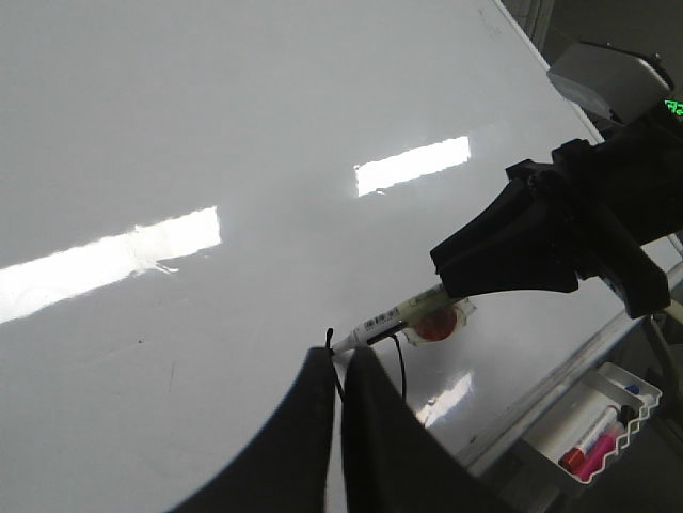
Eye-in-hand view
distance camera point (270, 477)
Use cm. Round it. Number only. 7
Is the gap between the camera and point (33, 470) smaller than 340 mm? Yep
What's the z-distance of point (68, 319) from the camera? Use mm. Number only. 256
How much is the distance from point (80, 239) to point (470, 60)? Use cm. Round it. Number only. 49
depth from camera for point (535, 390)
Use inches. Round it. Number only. 17
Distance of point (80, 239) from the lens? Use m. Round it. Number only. 0.28
